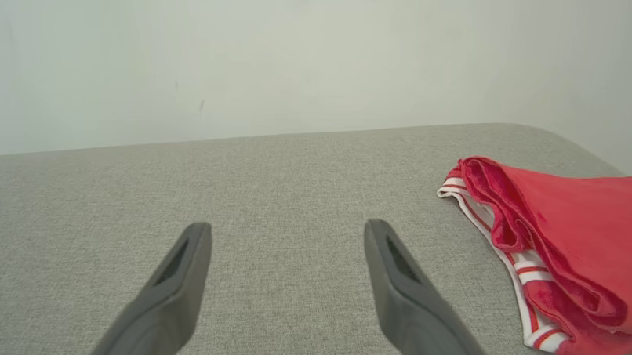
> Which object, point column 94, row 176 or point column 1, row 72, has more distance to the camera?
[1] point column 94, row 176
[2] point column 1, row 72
[2]
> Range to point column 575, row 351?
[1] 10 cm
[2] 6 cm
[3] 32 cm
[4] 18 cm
[4]
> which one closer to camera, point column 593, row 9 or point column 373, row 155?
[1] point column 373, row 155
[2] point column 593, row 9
[1]
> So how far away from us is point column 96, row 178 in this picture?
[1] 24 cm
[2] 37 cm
[2]
